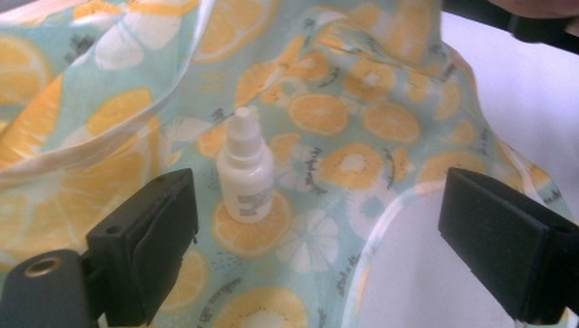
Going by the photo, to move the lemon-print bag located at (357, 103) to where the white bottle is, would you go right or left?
Left
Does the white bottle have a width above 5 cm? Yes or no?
No
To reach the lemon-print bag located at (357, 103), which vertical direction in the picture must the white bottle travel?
Up
